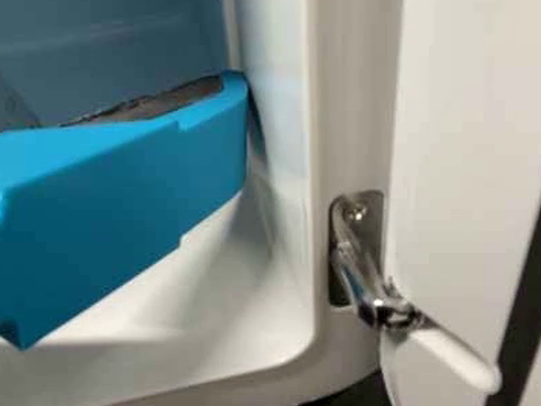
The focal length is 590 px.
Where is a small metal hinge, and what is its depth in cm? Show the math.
Pixel: (357, 212)
Endpoints: (344, 194), (391, 330)
Size in pixels = sqrt((391 - 344)^2 + (330 - 194)^2) = 144 px
Physical size: about 2.9 cm
Depth = focal length * physical size / size in pixels = 590 * 2.9 / 144 = 11.9 cm
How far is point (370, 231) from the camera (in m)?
0.123
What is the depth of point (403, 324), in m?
0.120
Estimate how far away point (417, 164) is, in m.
0.102
